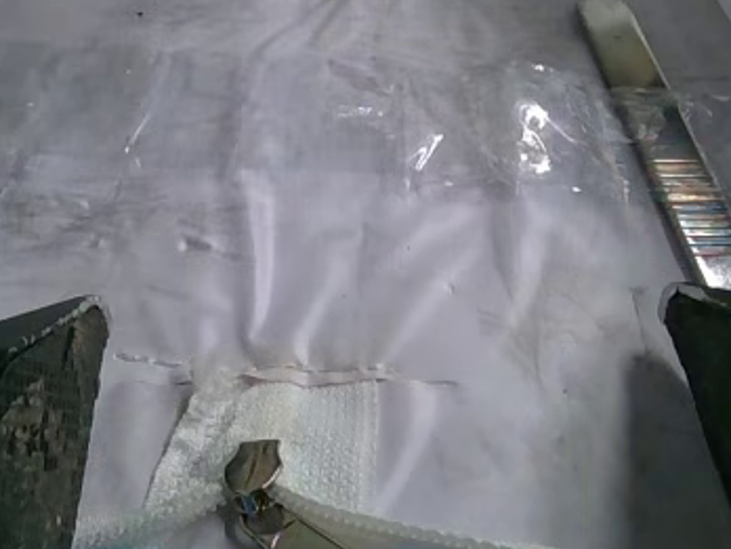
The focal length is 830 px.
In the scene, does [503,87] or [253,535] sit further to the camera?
[503,87]

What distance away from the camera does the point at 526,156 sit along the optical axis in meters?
0.14

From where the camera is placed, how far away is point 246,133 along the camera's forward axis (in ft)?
0.45

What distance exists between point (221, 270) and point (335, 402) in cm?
2.7

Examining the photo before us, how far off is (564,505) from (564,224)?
0.05 meters

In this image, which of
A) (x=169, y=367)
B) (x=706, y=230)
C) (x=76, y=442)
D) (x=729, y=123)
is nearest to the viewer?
(x=76, y=442)

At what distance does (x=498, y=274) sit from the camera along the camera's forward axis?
0.387 feet

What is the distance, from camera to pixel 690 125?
0.487 feet

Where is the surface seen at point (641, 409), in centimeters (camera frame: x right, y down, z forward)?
(3.4, 1.6, 10.4)

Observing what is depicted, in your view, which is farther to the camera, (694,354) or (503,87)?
(503,87)

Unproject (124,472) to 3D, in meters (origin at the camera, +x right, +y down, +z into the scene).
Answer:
(-0.027, 0.022, 0.093)

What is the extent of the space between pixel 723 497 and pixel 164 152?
0.306ft

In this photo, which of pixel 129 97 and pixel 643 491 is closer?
pixel 643 491

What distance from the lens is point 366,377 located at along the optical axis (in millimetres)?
104

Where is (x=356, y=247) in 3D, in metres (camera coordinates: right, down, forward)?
(-0.002, -0.004, 0.120)

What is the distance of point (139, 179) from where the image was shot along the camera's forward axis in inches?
5.02

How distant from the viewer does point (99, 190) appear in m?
0.12

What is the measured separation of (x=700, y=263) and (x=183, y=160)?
0.08 metres

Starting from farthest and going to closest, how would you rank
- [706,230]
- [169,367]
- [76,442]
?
[706,230] > [169,367] > [76,442]

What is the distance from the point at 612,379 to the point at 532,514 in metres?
0.02

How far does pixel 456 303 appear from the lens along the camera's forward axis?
113 mm

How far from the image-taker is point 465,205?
12.8 centimetres
